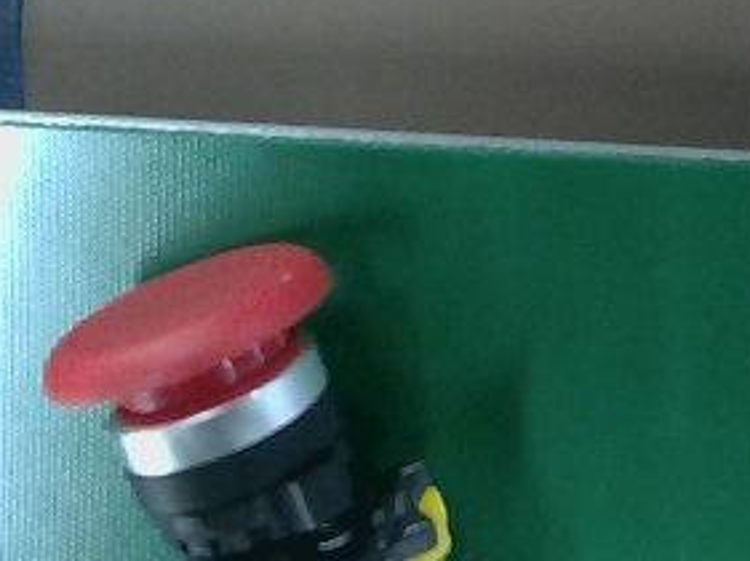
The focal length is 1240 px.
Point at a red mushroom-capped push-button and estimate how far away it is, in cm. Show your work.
Location: (204, 335)
Edge pixels: (52, 395), (332, 283)
Size in pixels = √((332 − 52)² + (395 − 283)²) = 302 px
Physical size ≈ 4.0 cm
Distance from the camera = focal length × physical size / size in pixels = 1240 × 4.0 / 302 = 16.4 cm
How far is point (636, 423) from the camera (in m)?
0.179
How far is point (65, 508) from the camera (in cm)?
18.5
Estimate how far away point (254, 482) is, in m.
0.162
